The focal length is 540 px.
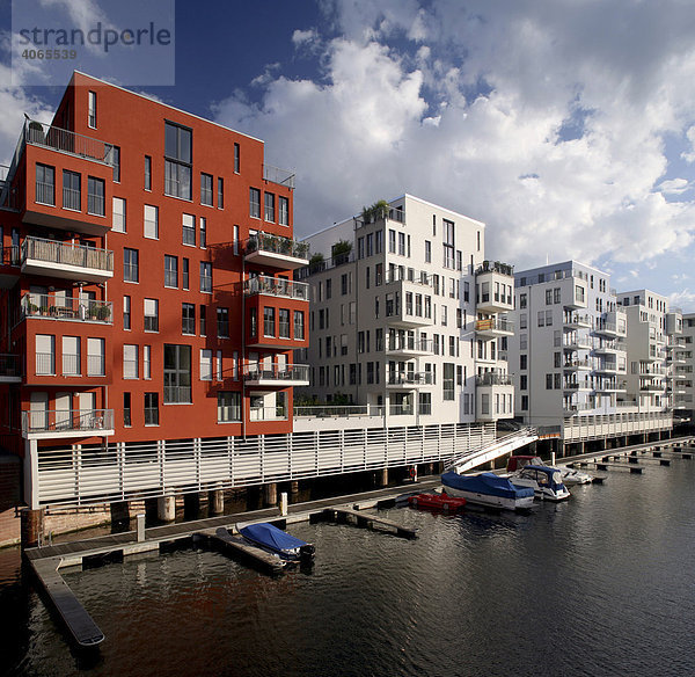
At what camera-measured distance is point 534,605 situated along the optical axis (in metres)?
22.3

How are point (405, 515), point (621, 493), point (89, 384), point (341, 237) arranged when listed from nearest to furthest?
point (89, 384)
point (405, 515)
point (621, 493)
point (341, 237)

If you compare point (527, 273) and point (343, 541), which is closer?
point (343, 541)

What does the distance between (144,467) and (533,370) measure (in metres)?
54.0

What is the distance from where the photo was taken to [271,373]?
3719cm

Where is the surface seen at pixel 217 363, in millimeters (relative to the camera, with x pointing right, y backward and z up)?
(-8646, -35750, -1652)

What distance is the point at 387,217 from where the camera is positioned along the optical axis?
163 ft

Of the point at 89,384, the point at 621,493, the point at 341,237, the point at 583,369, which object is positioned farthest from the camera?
the point at 583,369

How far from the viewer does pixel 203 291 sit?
35.6m

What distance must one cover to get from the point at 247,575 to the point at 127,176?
23.8 meters

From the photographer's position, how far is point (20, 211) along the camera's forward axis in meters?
28.5

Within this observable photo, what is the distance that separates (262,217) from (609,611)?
31.2 meters

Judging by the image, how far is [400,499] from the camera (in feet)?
127

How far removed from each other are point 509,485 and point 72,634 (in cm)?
2917

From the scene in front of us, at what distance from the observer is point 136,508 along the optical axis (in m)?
32.9

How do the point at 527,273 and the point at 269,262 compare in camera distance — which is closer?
the point at 269,262

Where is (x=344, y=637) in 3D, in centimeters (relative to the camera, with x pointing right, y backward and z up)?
(-10, -1941, -1074)

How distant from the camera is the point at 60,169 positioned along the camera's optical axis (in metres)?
28.1

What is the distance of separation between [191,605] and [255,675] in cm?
577

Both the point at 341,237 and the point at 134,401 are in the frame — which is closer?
the point at 134,401

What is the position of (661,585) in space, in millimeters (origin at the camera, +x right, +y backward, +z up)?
(14400, -24672, -11324)

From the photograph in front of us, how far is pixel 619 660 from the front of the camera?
59.7 feet

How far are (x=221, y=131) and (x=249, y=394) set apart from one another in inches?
716
